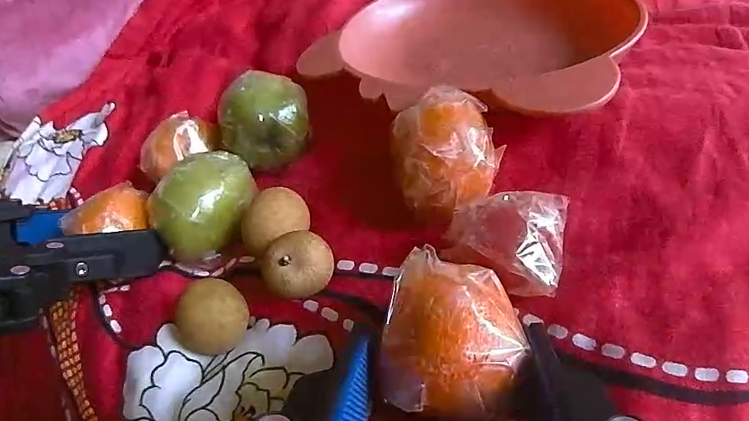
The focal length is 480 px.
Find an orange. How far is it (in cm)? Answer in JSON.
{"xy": [455, 339], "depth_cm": 10.0}
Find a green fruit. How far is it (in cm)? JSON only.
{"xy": [261, 112], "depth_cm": 19.1}
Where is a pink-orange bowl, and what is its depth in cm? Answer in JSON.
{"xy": [532, 43], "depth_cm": 23.3}
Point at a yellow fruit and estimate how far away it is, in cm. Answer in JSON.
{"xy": [279, 210], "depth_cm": 16.5}
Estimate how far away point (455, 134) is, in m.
0.149
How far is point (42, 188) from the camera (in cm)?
22.6
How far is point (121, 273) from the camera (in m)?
0.153
